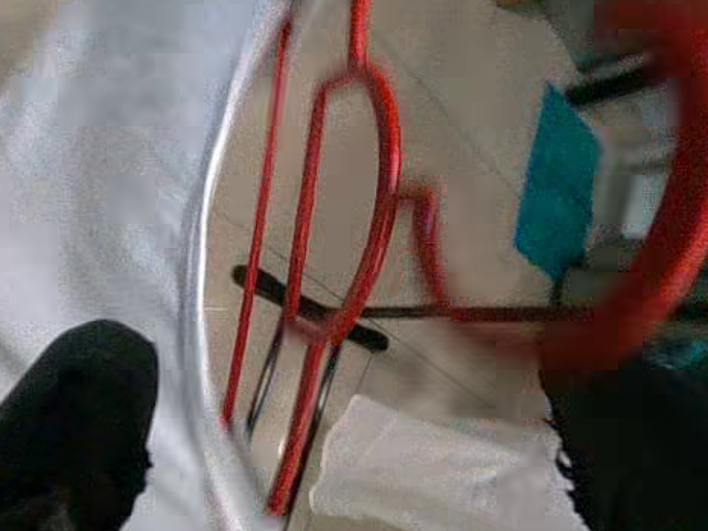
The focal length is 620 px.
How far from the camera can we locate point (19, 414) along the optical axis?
0.066m

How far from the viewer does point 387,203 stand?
0.529 ft

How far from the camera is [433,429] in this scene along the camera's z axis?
81.8cm

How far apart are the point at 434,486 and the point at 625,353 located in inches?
28.24

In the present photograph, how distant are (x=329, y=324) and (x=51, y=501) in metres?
0.103

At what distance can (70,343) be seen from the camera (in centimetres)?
8.2

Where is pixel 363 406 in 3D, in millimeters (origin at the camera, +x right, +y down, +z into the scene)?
(11, 209, 893)

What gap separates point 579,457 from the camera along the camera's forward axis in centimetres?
8.5

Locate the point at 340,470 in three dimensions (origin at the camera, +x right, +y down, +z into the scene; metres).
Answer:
(-0.020, 0.282, 0.825)

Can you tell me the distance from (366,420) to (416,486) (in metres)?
0.142

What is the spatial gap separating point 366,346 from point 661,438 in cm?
109.3

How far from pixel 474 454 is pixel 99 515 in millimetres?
751

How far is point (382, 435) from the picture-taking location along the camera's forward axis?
2.763ft

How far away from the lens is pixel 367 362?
1173mm

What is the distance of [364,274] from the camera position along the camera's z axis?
164 mm

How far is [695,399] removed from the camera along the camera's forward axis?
2.93 inches

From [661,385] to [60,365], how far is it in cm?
7.6

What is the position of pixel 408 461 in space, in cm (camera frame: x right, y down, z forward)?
(7.0, 25.7, 79.4)

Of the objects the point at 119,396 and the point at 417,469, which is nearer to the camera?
the point at 119,396
